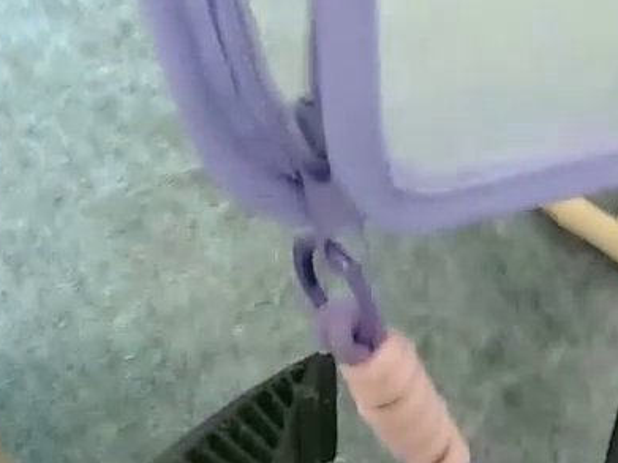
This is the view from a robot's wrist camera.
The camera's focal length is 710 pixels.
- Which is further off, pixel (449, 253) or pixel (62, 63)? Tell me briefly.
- It's pixel (62, 63).
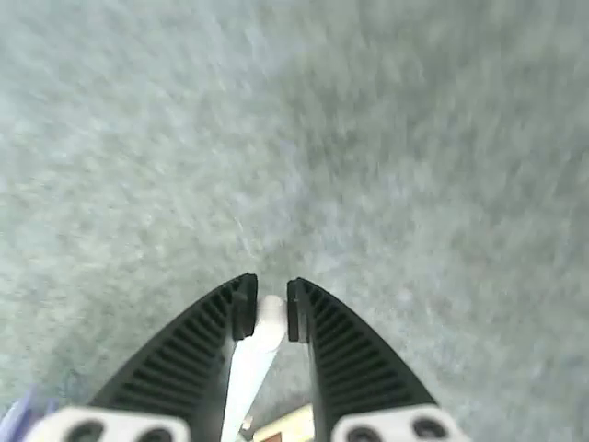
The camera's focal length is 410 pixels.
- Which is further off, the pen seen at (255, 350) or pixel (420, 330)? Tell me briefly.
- It's pixel (420, 330).
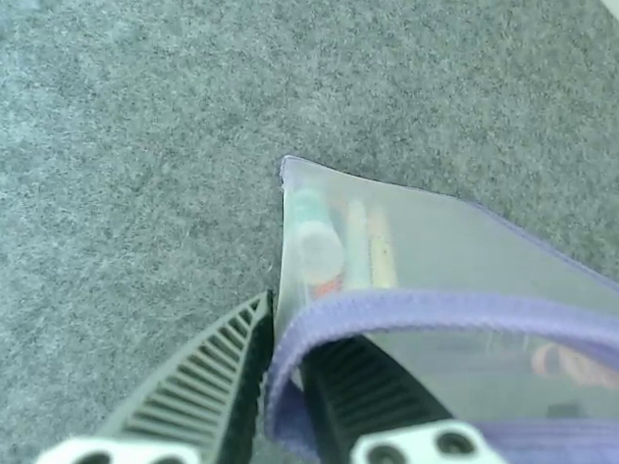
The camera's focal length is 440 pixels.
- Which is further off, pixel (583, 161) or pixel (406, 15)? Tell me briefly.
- It's pixel (583, 161).
